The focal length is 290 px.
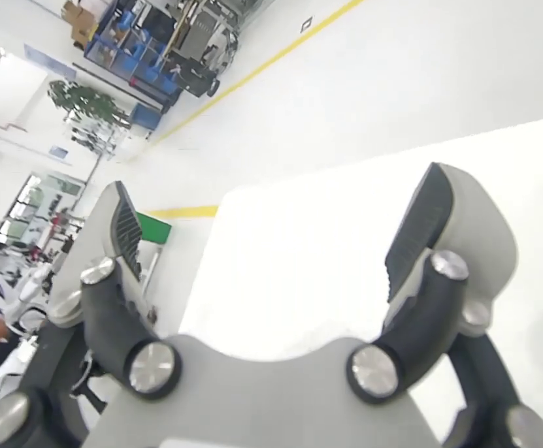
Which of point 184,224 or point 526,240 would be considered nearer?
point 526,240

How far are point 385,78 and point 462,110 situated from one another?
473 millimetres

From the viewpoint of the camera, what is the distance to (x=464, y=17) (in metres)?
1.126

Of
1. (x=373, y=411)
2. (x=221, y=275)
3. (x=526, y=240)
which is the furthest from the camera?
(x=221, y=275)

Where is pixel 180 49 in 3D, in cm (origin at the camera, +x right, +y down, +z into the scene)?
(-127.0, -240.0, 357.2)

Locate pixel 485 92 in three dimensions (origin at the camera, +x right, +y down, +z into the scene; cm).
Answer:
(78.9, -48.9, 100.9)

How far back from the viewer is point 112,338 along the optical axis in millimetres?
72

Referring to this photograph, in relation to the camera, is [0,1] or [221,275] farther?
[0,1]

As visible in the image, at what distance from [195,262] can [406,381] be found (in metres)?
2.302

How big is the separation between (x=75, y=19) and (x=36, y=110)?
242.1 cm

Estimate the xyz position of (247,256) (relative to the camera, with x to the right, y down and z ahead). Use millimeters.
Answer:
(-49, 59, 620)

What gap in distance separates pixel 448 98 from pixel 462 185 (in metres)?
1.315

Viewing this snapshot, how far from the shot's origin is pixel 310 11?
2.229 m

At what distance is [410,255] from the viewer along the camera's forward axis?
0.309 ft

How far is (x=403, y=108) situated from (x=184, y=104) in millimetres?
3961

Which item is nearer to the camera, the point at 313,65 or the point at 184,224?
the point at 313,65

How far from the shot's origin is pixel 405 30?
136.1 centimetres

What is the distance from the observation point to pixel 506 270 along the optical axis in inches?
3.26

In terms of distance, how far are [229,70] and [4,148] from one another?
15.802 ft

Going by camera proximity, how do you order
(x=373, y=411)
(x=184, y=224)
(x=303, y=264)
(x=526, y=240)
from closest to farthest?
(x=373, y=411), (x=526, y=240), (x=303, y=264), (x=184, y=224)

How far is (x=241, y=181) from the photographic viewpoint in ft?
7.094

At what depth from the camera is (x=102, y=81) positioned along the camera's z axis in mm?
4309

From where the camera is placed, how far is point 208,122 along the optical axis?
3.211m
